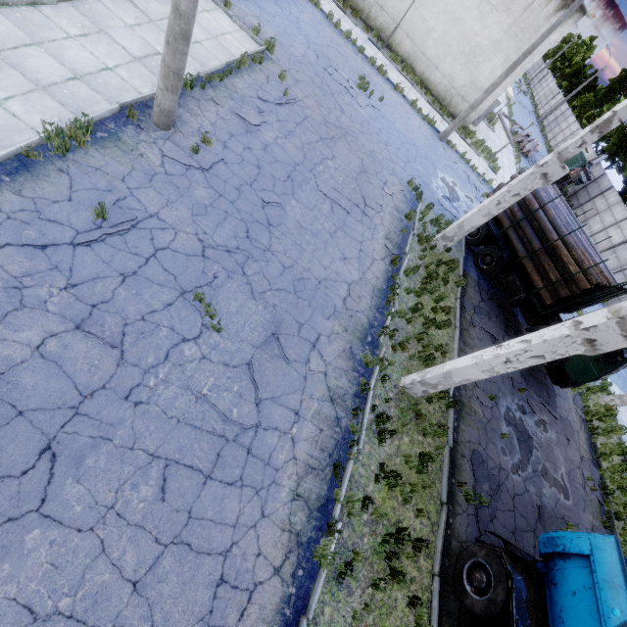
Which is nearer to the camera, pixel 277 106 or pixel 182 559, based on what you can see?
pixel 182 559

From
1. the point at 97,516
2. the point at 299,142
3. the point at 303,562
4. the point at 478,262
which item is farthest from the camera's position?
the point at 478,262

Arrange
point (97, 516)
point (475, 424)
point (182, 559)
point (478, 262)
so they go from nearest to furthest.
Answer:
point (97, 516) < point (182, 559) < point (475, 424) < point (478, 262)

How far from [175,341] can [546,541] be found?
334 inches

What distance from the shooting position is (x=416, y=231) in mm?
13211

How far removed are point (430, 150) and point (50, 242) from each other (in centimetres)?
1889

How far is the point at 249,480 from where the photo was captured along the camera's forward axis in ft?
19.0

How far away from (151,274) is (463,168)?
812 inches

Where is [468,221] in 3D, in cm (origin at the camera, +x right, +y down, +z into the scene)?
(592, -349, 1195)

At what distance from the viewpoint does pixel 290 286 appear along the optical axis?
8234mm

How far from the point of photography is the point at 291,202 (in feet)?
31.7

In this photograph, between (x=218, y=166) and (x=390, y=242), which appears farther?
(x=390, y=242)

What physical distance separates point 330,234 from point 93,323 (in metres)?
6.89

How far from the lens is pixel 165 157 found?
779 cm

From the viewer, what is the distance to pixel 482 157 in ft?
75.6

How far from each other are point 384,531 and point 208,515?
12.8 feet

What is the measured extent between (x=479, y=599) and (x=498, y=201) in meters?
11.3

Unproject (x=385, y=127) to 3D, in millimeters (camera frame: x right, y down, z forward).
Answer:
(3673, -9470, 15992)

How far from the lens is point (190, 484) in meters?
5.27

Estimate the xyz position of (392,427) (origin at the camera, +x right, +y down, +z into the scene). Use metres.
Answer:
(2.04, 2.95, 8.11)

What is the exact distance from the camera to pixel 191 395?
5848 millimetres

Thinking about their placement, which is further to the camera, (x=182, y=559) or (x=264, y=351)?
(x=264, y=351)

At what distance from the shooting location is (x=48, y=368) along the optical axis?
16.1ft
